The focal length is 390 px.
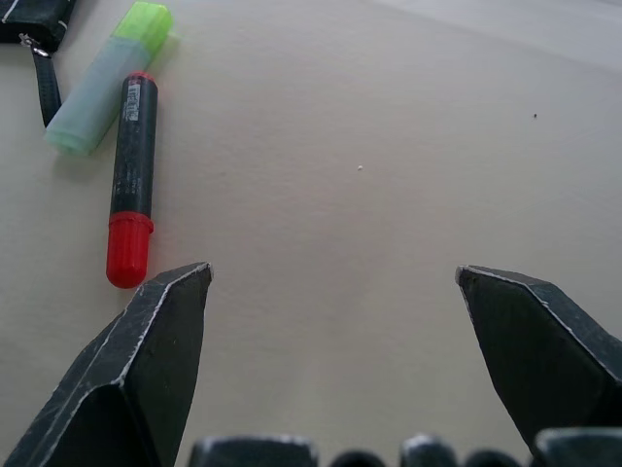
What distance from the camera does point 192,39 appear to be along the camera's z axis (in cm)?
23.0

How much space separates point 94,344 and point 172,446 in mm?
23

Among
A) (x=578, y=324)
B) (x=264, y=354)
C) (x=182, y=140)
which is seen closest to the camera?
(x=578, y=324)

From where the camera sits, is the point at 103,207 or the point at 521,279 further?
the point at 103,207

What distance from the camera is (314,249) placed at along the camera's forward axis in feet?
0.553

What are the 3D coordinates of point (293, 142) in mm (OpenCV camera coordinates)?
(-7, -46, 195)

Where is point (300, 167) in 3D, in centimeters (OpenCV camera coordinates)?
(-0.2, -3.2, 18.8)

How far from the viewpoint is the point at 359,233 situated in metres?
0.172

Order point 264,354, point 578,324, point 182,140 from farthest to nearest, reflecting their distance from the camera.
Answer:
point 182,140, point 264,354, point 578,324

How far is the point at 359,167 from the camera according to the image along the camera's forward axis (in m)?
0.188

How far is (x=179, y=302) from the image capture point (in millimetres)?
76

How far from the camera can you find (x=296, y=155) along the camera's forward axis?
191 millimetres

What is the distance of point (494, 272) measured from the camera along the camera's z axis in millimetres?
89

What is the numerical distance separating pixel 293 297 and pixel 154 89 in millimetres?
142

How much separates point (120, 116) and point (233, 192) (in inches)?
3.05

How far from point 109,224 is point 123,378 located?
13.6 cm

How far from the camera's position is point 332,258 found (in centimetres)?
16.6

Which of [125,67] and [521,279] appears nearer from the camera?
[521,279]

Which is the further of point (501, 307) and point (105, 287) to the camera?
point (105, 287)

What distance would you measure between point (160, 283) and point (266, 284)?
0.283 feet

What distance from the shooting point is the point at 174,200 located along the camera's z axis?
182 mm

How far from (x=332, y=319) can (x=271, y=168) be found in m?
0.080

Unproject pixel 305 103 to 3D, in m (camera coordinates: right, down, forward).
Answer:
(0.000, -0.069, 0.205)
